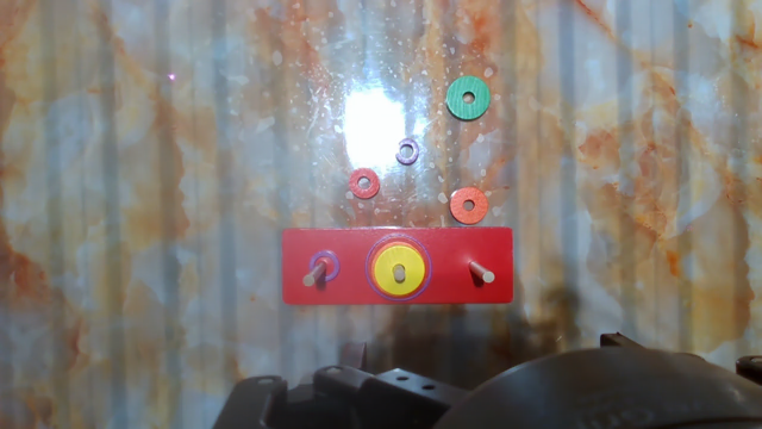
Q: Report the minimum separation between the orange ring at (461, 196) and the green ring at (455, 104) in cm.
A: 5.2 centimetres
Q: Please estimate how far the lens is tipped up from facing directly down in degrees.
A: 2 deg
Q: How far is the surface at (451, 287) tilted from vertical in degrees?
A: 87 deg
